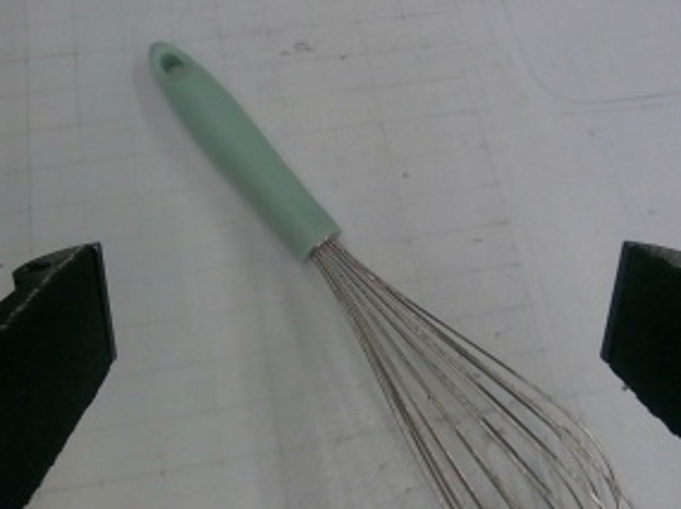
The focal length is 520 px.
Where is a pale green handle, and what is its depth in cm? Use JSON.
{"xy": [228, 137], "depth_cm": 22.3}
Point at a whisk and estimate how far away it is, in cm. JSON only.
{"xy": [514, 462], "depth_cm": 21.0}
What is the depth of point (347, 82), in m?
0.259
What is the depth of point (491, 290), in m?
0.231
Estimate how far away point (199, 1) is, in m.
0.269
